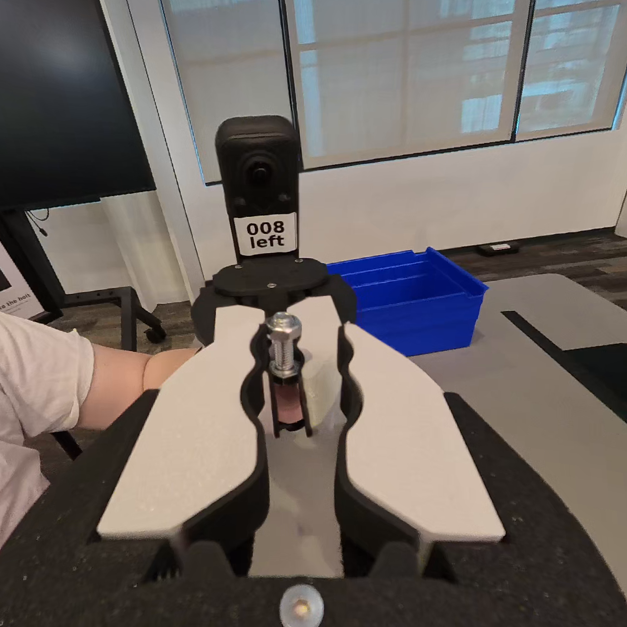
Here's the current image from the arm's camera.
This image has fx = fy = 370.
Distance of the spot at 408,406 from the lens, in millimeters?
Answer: 87 millimeters
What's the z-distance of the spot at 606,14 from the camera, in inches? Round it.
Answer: 103 inches
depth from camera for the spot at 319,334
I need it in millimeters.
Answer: 177 millimeters
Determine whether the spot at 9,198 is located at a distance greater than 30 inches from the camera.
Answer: Yep
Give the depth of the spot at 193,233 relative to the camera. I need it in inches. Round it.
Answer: 113 inches
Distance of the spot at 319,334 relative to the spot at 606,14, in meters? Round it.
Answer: 3.58 meters
